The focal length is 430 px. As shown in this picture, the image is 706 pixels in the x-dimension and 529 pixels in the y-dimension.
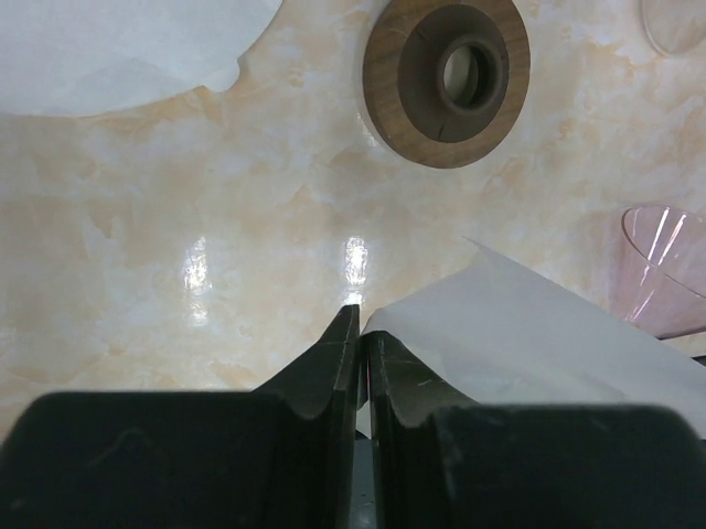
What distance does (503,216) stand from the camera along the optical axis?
29.5 centimetres

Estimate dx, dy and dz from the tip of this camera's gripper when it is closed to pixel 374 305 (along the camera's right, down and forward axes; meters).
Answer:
(0.009, 0.007, 0.134)

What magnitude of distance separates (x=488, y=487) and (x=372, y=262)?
24.2 cm

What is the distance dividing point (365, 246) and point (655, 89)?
23.9 centimetres

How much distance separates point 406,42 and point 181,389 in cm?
23.0

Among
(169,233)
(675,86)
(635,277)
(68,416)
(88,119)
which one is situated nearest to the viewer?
(68,416)

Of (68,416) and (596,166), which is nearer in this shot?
(68,416)

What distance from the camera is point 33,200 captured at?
7.70 inches

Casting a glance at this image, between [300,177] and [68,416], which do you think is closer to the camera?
[68,416]

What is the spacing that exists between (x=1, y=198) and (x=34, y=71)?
0.059m

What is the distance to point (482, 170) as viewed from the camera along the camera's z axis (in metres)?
0.275

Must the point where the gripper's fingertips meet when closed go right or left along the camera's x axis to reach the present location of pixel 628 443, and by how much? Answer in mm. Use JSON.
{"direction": "right", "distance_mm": 19}

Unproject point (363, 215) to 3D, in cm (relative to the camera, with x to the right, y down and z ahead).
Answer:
(0.3, -3.0, 25.7)

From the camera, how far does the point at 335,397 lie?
76 millimetres

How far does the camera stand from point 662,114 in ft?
1.027

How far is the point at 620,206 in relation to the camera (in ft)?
1.086

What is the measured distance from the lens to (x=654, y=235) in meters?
0.357

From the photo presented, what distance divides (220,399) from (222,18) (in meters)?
0.208

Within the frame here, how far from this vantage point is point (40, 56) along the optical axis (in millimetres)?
177

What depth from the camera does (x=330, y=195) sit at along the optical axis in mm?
246

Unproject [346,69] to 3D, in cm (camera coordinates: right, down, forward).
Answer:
(-0.6, -10.2, 22.5)

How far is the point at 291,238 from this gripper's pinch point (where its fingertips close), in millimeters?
110

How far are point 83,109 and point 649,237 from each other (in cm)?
40.3

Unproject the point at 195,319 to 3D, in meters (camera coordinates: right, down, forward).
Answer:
(-0.092, 0.030, 0.243)

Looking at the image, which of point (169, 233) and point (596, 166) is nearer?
point (169, 233)

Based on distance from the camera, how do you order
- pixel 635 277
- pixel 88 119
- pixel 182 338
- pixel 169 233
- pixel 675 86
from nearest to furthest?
pixel 88 119 → pixel 169 233 → pixel 182 338 → pixel 675 86 → pixel 635 277

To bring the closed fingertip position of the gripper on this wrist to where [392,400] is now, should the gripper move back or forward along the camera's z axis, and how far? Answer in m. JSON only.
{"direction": "back", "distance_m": 0.077}
